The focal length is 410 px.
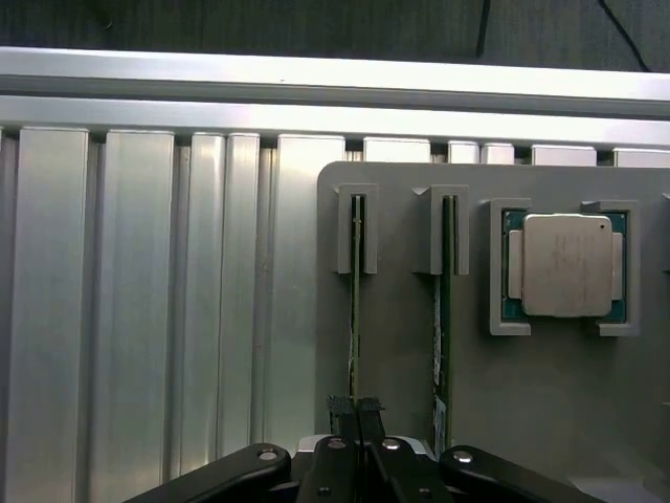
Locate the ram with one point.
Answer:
[356,304]

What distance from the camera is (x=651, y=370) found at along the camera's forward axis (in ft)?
0.608

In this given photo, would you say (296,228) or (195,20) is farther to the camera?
(195,20)

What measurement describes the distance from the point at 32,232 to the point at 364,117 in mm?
162

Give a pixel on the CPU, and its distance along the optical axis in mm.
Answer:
(565, 264), 171 mm

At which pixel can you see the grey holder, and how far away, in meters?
(404,346), 0.182 meters

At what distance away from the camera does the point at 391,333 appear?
0.182 metres

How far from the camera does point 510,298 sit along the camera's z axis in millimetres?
173

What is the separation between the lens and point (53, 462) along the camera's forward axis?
18.5 centimetres

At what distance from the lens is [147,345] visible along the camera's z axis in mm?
188

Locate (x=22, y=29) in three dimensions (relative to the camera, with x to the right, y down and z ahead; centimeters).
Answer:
(-77.3, -56.1, 101.3)

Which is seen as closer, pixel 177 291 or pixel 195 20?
pixel 177 291

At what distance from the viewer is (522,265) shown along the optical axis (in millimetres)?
172

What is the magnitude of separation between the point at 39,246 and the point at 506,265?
8.22 inches

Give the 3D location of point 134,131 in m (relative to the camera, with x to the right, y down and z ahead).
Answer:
(-0.093, -0.058, 0.191)

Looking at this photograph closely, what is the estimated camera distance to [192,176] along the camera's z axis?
0.190 m

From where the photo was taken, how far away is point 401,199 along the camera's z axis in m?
0.184

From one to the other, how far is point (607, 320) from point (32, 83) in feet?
0.916

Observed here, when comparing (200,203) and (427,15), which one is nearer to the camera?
(200,203)

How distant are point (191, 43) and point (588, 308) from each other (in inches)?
43.93
